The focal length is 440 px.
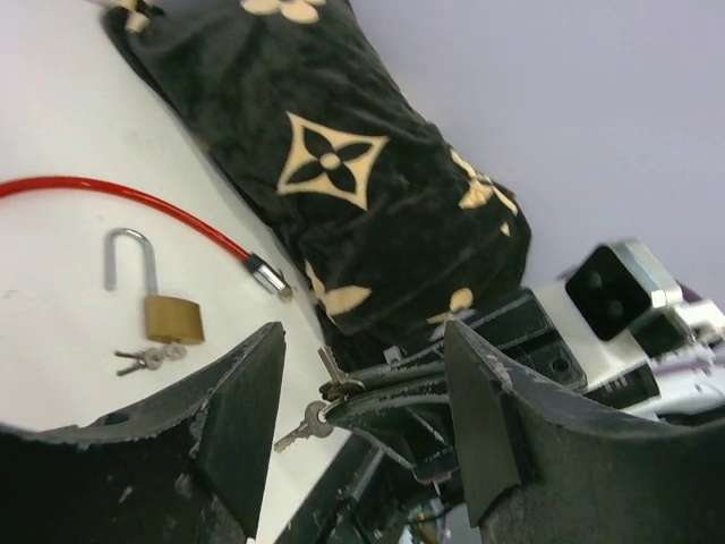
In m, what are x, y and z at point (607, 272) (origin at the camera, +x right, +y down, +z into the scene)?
(0.121, 0.001, 0.223)

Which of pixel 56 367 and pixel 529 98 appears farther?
pixel 529 98

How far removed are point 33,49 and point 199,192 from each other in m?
0.231

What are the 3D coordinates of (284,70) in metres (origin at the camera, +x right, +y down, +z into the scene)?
(-0.112, -0.264, 0.580)

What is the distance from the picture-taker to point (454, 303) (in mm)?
676

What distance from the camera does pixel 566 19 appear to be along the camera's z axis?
641mm

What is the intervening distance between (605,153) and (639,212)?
10.4 cm

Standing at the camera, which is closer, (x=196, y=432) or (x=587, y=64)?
(x=196, y=432)

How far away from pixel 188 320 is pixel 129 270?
0.252ft

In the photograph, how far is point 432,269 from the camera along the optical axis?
2.002ft

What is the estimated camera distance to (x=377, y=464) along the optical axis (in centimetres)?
57.1

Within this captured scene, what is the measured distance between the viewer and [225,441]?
8.5 cm

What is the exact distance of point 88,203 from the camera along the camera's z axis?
44.6 centimetres

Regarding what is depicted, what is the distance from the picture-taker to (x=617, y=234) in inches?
27.03

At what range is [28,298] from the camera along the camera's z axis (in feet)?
1.166

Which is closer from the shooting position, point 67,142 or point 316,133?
point 67,142

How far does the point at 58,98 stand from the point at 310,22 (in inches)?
12.88
